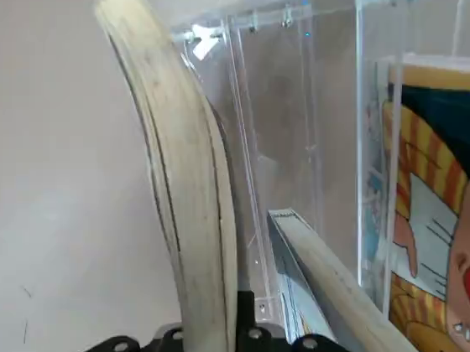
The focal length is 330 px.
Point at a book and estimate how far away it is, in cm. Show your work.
Pixel: (176, 198)
Edge pixels: (153, 192), (229, 174)
Size in the image = sqrt((229 - 153)**2 + (192 - 174)**2) = 78 px
Real size ~ 2.1 cm
Depth = focal length * real size / size in the image = 330 * 2.1 / 78 = 8.9 cm
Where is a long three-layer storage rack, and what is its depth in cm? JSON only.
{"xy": [311, 96], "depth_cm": 29.9}
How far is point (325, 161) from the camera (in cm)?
32.6
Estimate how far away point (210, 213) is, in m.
0.090
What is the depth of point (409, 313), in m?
0.140
